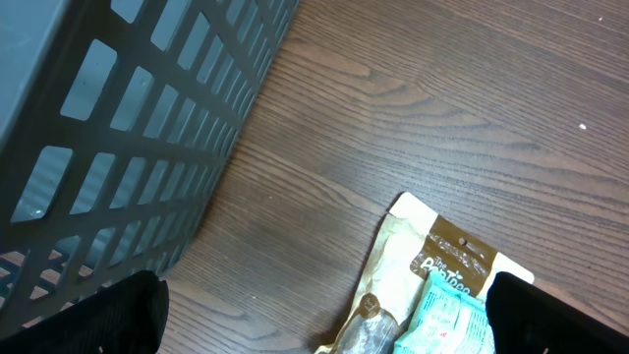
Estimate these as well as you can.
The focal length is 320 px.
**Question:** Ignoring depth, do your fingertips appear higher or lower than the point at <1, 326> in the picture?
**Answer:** higher

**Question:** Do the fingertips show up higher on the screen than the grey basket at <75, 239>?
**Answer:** no

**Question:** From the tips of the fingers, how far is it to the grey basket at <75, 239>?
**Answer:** roughly 0.118 meters

